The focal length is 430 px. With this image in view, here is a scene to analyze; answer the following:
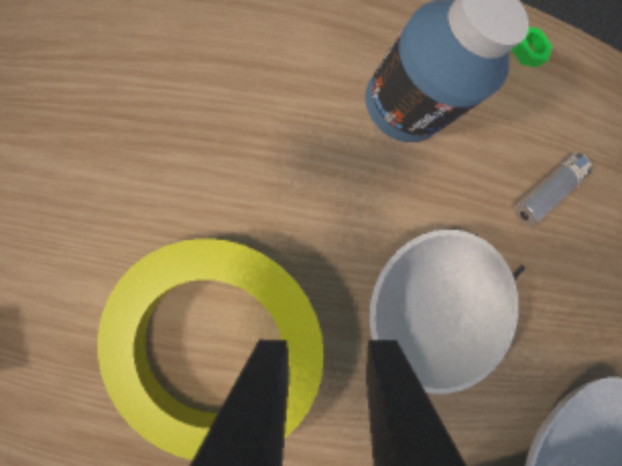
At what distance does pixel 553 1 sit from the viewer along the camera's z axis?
1.023 m

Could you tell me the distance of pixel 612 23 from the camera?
1.055 m

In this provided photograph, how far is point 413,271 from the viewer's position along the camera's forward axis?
9.22 inches

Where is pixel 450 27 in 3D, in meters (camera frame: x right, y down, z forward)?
(0.054, -0.082, 0.151)

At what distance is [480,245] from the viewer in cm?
21.9

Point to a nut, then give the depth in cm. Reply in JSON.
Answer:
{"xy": [537, 45], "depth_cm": 25.7}

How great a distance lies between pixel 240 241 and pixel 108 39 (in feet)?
0.495

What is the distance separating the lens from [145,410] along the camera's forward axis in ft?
0.636

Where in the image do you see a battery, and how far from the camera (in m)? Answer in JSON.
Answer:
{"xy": [553, 190], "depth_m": 0.236}

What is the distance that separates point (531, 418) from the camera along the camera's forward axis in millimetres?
244

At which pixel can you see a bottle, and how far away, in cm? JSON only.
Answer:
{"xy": [446, 62], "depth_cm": 16.0}

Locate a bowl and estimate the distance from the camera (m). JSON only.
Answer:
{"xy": [448, 308], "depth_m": 0.237}

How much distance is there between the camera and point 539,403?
245 mm

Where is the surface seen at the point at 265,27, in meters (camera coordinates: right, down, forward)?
(-0.029, -0.124, 0.239)

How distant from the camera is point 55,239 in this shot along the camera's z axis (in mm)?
216
